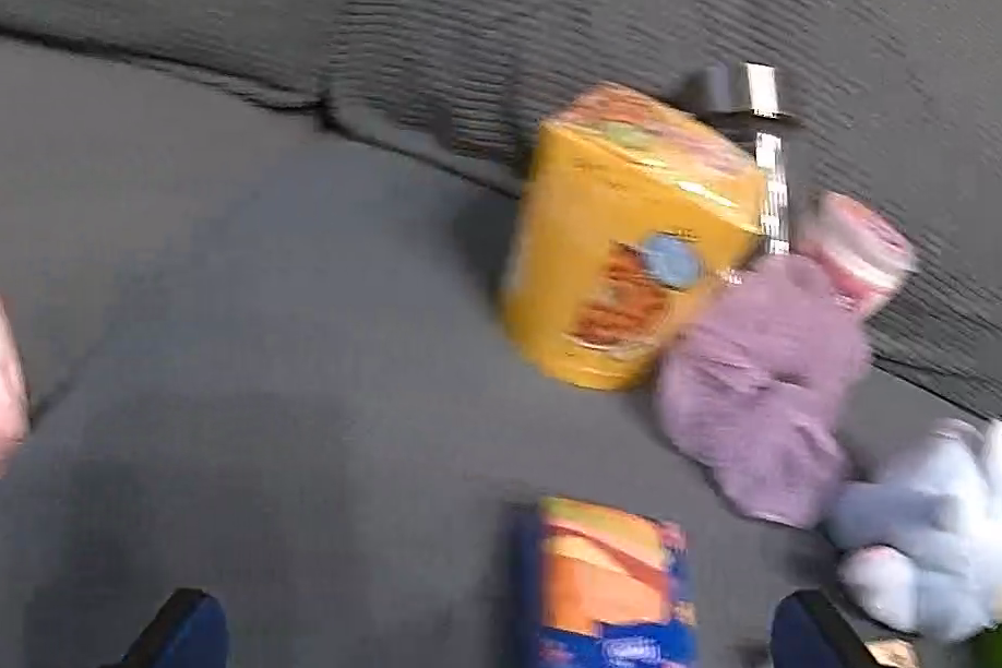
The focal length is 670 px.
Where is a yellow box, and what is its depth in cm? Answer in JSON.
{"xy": [641, 203], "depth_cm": 24.0}
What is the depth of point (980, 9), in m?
0.30
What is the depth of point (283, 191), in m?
0.34
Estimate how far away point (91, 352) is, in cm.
23.1
